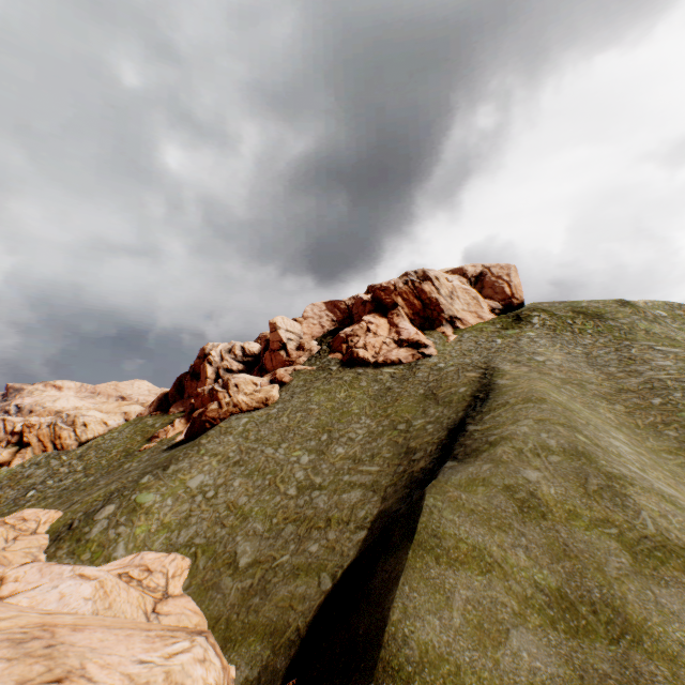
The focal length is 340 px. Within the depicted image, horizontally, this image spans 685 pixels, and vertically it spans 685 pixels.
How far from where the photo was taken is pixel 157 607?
16172 mm

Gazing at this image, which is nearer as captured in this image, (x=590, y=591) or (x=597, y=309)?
(x=590, y=591)

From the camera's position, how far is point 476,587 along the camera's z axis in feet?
33.0

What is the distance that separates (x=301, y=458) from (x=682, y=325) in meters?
51.2

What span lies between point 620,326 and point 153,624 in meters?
52.8

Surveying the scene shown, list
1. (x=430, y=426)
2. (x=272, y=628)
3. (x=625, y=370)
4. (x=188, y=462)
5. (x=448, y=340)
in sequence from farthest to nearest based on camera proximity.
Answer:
(x=448, y=340) > (x=625, y=370) > (x=188, y=462) > (x=430, y=426) > (x=272, y=628)

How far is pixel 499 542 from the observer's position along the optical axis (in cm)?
1130

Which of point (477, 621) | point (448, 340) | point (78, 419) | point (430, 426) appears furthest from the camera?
point (78, 419)

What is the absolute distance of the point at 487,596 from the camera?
32.1 ft

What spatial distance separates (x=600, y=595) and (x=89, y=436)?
68.7 m

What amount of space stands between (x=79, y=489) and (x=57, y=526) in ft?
37.6

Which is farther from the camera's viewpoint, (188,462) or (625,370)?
(625,370)

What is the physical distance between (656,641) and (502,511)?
4.60 metres

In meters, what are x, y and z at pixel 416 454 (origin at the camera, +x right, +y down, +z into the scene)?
(5.04, 7.58, 23.20)

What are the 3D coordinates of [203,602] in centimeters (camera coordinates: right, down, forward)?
(-706, 1323, 1745)

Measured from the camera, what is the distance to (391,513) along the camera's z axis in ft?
57.6

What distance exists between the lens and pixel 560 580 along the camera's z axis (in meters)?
10.2

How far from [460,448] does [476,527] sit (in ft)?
22.4

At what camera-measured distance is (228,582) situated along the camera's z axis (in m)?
18.3

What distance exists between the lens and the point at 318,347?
176ft

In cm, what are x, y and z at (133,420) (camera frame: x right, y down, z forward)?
(-3597, 1334, 5888)

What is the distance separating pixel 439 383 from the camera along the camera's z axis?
35.5 meters

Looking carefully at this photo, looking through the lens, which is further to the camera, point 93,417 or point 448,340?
point 93,417
